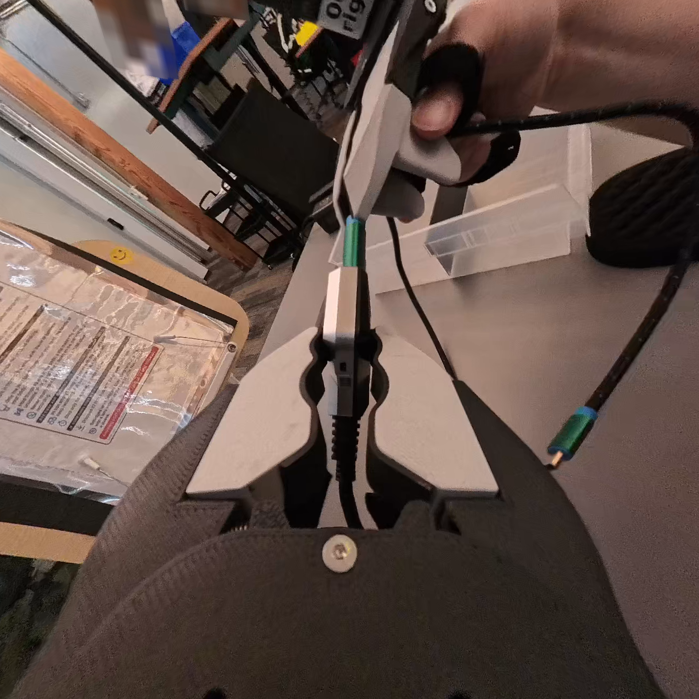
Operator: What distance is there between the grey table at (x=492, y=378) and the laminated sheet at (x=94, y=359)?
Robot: That's roughly 44.8 centimetres.
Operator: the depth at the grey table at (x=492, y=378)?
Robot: Somewhere near 30.6 centimetres.
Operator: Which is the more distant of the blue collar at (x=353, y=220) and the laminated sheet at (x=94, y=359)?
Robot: I think the laminated sheet.
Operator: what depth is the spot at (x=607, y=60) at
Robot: Somewhere near 17.7 centimetres.
